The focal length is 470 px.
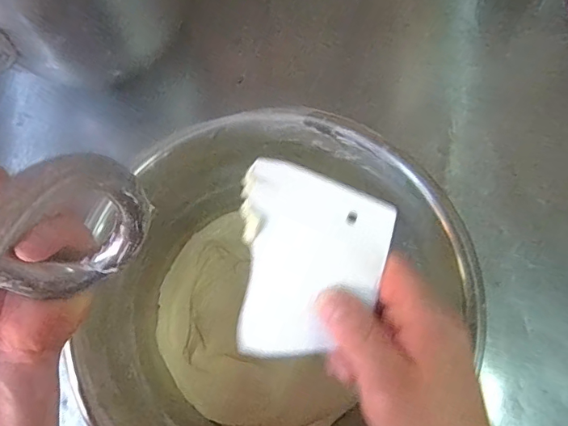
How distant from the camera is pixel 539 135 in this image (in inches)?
41.30

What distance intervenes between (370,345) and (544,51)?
985 mm

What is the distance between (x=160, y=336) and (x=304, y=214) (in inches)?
15.79

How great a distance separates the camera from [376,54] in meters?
1.116

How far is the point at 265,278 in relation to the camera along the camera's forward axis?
0.269 meters

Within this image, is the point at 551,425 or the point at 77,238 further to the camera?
the point at 551,425

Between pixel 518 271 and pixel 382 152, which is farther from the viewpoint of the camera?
pixel 518 271

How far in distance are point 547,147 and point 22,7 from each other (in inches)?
39.55

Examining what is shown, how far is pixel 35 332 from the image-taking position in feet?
0.877

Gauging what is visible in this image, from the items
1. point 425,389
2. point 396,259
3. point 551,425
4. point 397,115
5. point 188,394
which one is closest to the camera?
point 425,389

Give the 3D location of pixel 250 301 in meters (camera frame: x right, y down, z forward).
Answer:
(-0.020, 0.053, 0.276)

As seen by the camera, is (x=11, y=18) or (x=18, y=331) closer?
(x=18, y=331)

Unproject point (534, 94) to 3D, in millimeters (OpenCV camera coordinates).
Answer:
(535, -250, 1040)

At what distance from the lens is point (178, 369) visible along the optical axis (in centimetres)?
56.5

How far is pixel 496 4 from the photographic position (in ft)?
3.243

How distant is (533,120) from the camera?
1052 mm

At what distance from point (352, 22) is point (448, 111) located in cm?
31.2

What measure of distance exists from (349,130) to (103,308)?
28.8cm

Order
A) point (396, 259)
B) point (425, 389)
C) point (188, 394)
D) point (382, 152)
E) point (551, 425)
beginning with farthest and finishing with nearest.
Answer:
point (551, 425), point (188, 394), point (382, 152), point (396, 259), point (425, 389)

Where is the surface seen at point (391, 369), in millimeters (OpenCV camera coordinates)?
(54, 79, 235)

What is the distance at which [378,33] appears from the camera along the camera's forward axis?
3.552 feet

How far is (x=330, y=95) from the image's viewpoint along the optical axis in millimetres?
1181

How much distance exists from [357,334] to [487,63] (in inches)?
39.10
